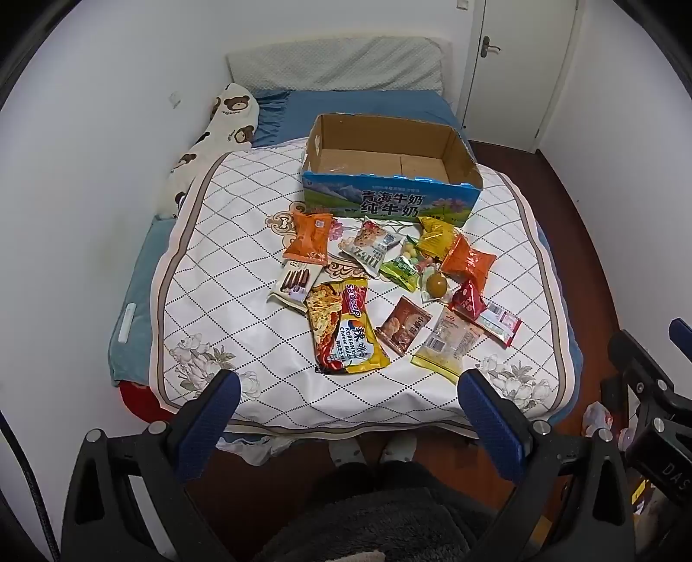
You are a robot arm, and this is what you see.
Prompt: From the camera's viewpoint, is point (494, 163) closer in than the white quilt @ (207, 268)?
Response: No.

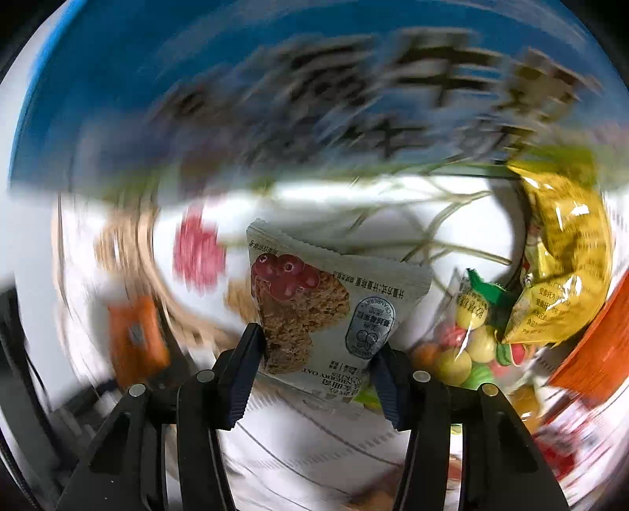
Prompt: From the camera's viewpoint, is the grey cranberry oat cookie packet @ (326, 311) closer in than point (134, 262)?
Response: Yes.

